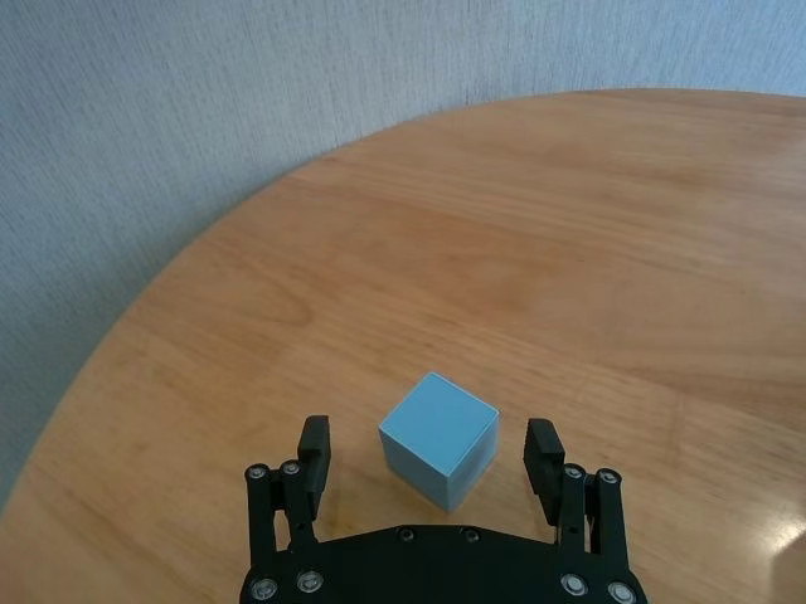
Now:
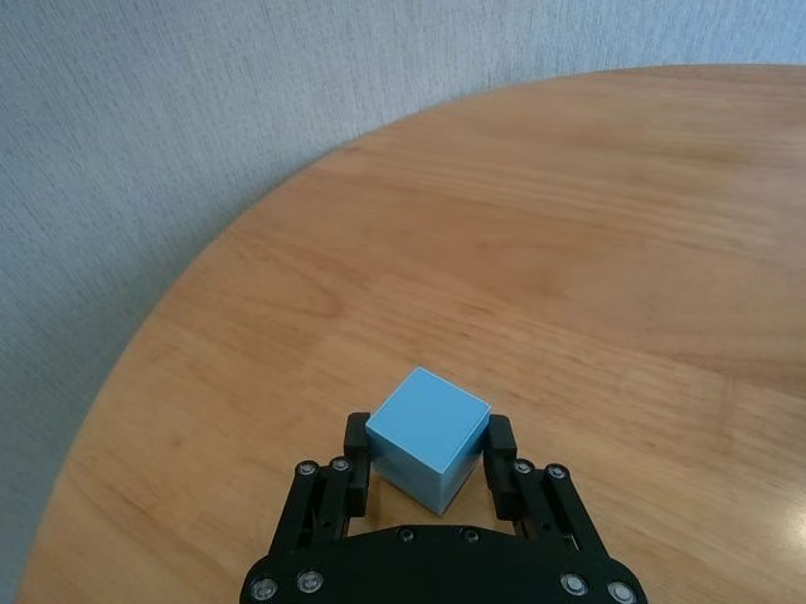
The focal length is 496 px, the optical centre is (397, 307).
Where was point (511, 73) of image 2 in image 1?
[489, 90]
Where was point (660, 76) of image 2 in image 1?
[631, 98]
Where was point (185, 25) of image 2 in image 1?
[164, 34]
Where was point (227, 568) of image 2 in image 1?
[184, 575]
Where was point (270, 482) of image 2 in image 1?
[231, 489]
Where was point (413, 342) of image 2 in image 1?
[379, 352]
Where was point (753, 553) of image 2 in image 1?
[694, 561]
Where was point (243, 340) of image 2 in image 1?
[212, 347]
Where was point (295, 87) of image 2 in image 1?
[273, 97]
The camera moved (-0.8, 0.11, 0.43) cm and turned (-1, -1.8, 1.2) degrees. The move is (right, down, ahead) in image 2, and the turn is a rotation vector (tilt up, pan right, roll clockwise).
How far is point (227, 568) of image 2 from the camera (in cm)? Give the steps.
Match in image 1: (184, 575)
Lens distortion: small
Corrected for the turn = (184, 575) rotated by (1, 1.8, -1.2) degrees = (209, 565)
Shift in x = 209 - 227 = -18 px
Pixels from centre = 209 - 397 = -188 px
Depth = (focal length * move right - pixels from centre * move ahead) / shift = (496 * (-0.8) - (-188) * 0.43) / (-18) = (-396.8 - (-80.84)) / (-18) = -315.96 / (-18) = 17.6 cm
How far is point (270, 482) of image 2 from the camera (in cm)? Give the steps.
Match in image 1: (231, 489)
Lens distortion: small
Corrected for the turn = (231, 489) rotated by (1, 1.8, -1.2) degrees = (253, 481)
Shift in x = 253 - 270 = -17 px
Pixels from centre = 253 - 397 = -144 px
Depth = (focal length * move right - pixels from centre * move ahead) / shift = (496 * (-0.8) - (-144) * 0.43) / (-17) = (-396.8 - (-61.92)) / (-17) = -334.88 / (-17) = 19.7 cm
